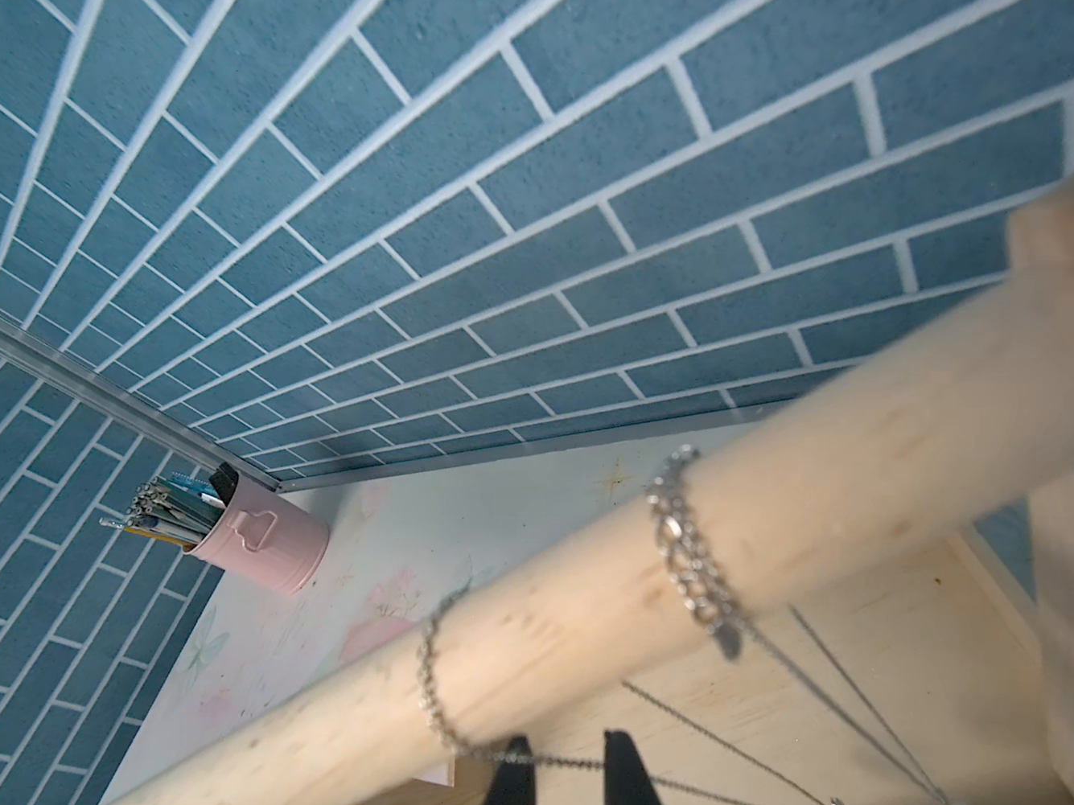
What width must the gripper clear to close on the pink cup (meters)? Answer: My estimate is 0.11 metres.
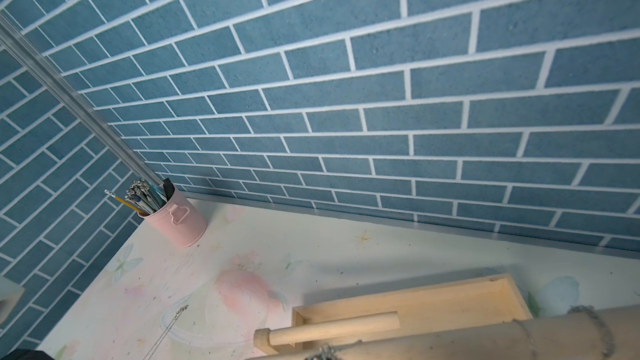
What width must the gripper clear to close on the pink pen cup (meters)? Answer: My estimate is 0.11 metres.
